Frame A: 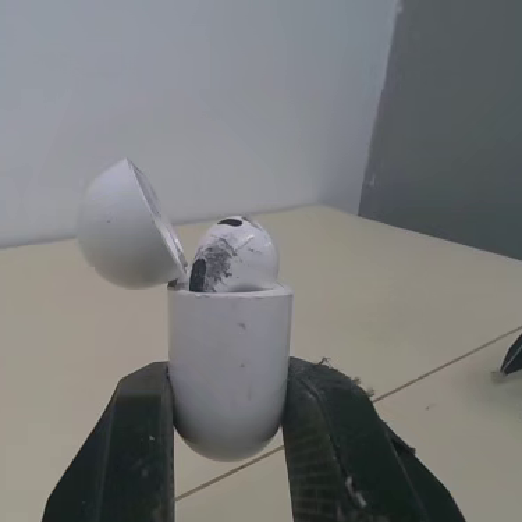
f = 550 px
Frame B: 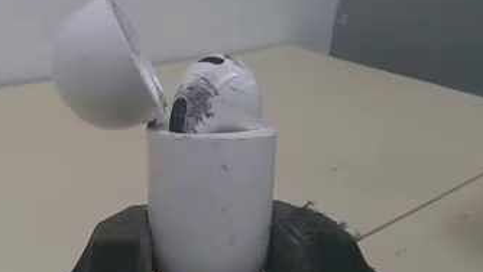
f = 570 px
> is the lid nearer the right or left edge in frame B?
Left.
